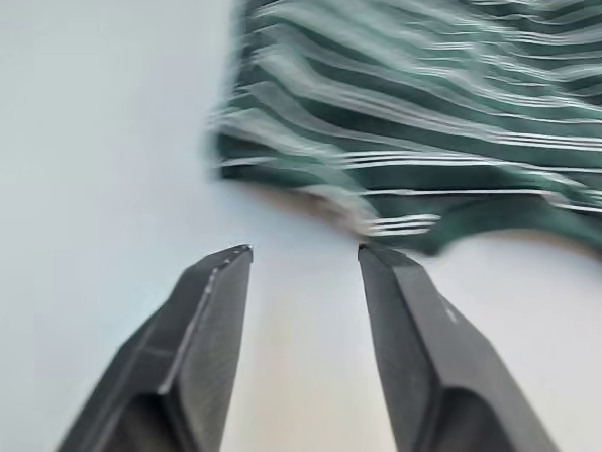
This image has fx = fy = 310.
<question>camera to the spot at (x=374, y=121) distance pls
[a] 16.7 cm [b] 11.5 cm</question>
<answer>[a]</answer>
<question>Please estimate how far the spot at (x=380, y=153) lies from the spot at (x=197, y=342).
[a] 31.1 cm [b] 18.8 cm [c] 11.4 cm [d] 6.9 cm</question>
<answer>[c]</answer>
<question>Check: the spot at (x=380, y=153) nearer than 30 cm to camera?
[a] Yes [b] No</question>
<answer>[a]</answer>
